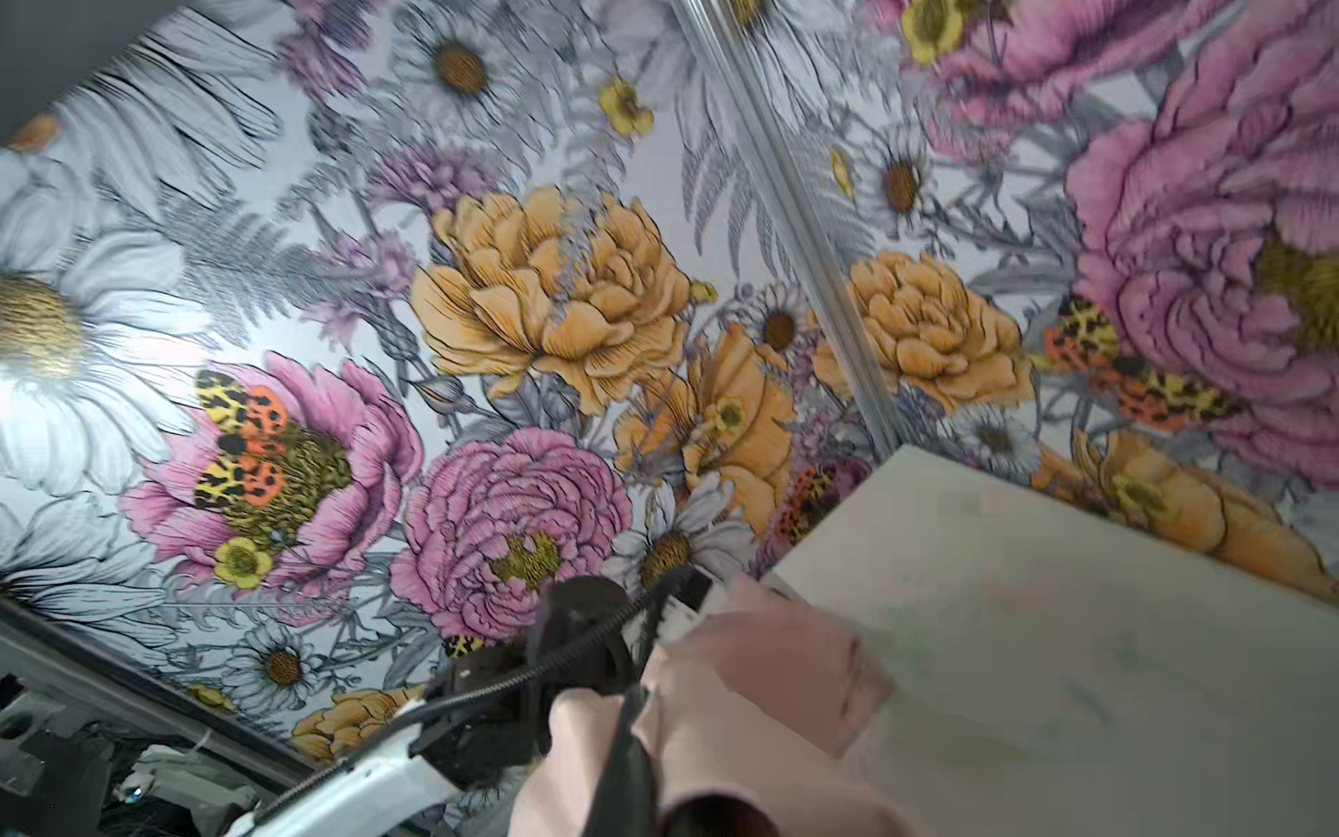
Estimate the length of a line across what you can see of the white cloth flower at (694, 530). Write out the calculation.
True size ≈ 23.7 cm
Opposite edges: (613, 545), (746, 522)
Size in pixels = √((746 − 613)² + (545 − 522)²) = 135 px
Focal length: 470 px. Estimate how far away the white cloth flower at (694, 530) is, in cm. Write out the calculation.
Depth = focal length × true size ÷ size in pixels = 470 × 23.7 ÷ 135 = 82.5 cm
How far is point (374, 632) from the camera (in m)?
0.651
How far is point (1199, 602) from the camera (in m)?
0.466
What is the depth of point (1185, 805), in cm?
38.5
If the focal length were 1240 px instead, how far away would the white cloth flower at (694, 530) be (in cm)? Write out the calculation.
Depth = focal length × true size ÷ size in pixels = 1240 × 23.7 ÷ 135 = 217.7 cm
